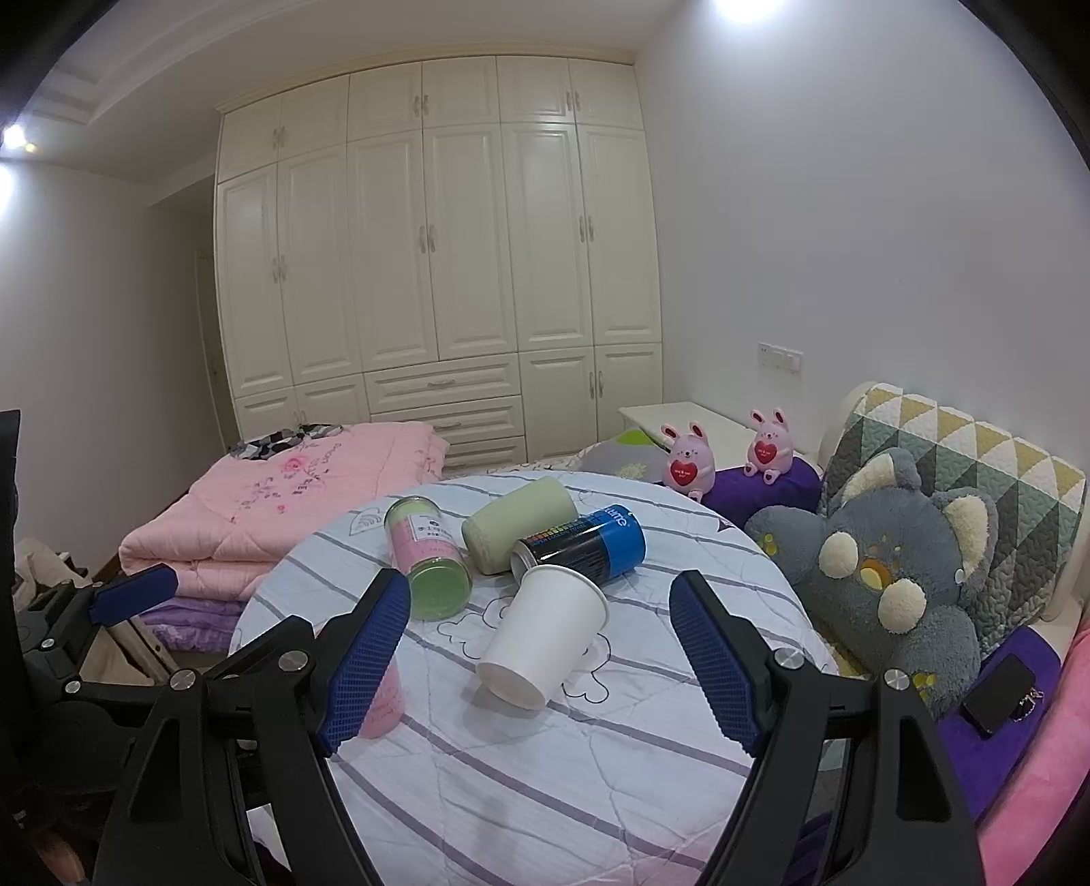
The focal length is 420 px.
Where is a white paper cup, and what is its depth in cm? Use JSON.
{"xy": [558, 610], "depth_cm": 26.6}
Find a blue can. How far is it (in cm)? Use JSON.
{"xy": [599, 546], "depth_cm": 35.2}
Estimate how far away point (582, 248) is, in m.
1.91
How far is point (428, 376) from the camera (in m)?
2.00
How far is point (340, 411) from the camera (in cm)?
196.3
